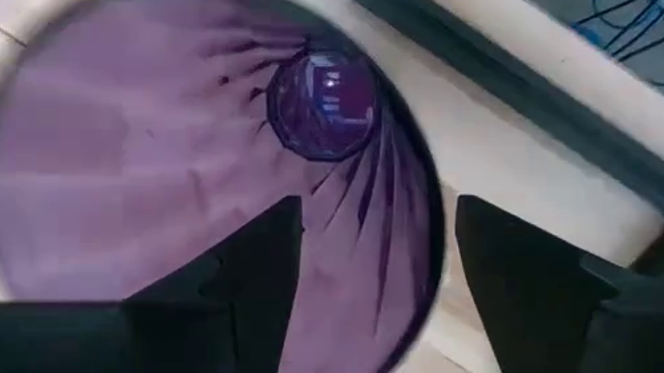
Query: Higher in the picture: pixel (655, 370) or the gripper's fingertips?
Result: In the picture, the gripper's fingertips appear higher than pixel (655, 370).
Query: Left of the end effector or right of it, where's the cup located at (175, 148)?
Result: Easy: left.
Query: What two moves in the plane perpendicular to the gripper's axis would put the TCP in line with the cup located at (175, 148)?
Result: Move 10.3 centimetres to the left and 3.7 centimetres down.
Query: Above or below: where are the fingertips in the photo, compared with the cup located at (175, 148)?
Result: The fingertips appear below the cup located at (175, 148) in the photo.
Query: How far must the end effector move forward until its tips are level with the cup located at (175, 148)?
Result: About 13.1 centimetres, forward only.
